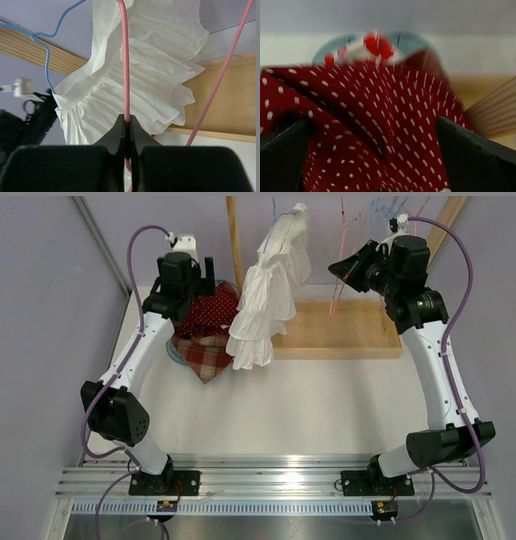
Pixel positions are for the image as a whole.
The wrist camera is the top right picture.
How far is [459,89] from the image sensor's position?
0.495 meters

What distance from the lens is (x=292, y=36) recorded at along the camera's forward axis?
19.99 inches

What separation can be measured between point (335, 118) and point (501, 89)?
190mm

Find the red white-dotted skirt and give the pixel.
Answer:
[366, 105]

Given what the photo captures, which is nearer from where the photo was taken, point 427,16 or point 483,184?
point 483,184

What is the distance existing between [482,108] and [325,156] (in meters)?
0.212

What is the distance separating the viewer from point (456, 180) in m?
0.117

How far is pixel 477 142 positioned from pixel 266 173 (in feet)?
0.306

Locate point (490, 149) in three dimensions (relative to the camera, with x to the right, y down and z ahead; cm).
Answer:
(4.3, 2.3, 9.2)

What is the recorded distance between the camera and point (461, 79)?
0.491 m

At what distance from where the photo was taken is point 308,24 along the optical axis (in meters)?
0.465

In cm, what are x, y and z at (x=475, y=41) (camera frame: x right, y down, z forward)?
(22.0, -13.6, 54.6)

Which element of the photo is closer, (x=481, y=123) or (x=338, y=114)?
(x=338, y=114)

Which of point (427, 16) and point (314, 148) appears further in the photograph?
point (427, 16)

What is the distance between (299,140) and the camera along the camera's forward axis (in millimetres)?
124

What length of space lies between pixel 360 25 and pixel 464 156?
42.0 cm

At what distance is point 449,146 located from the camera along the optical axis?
12.7cm

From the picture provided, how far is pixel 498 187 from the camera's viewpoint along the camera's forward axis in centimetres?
7.7
